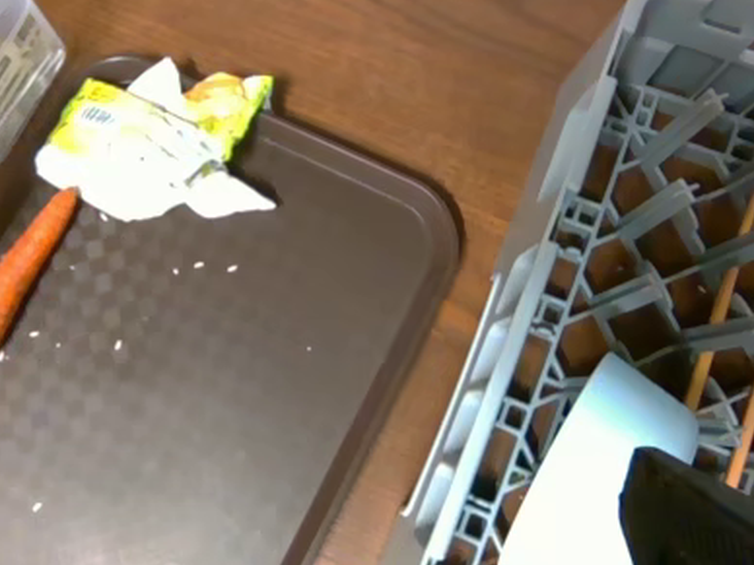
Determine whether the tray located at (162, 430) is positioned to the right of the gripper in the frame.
No
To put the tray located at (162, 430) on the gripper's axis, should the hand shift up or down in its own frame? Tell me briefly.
Move down.
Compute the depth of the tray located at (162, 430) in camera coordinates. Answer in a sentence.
Measured from the camera, the tray located at (162, 430) is 15.8 in away.
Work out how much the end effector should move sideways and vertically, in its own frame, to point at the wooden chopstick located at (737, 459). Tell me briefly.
Go 9.6 in right and 6.7 in down.
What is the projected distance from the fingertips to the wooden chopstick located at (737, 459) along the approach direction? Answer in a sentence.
Along where the gripper points, the separation between its tips and the wooden chopstick located at (737, 459) is 8.2 in.
